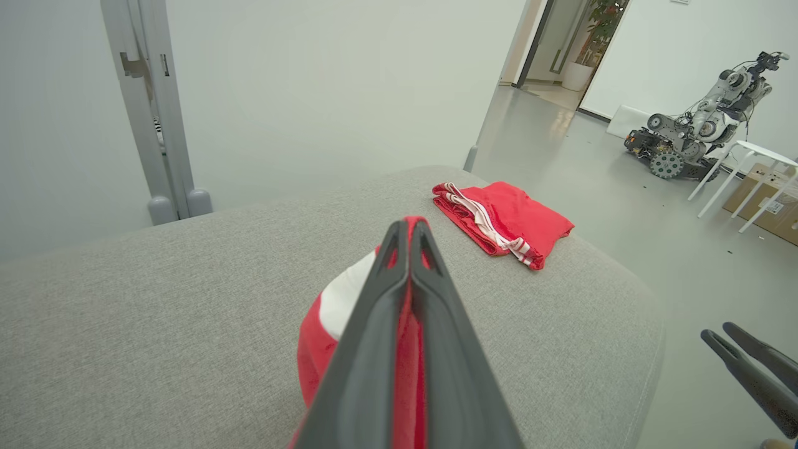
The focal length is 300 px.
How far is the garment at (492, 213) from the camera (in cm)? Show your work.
Actual size ≈ 18.7 cm
Opposite edges: (444, 183), (550, 251)
Size in the image = √((550 - 444)² + (251 - 183)²) = 126 px
Distance = focal length · actual size / size in the image = 300 · 18.7 / 126 = 44.5 cm
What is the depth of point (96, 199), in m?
0.51
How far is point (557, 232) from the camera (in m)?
0.49
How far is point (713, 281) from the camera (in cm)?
124.2
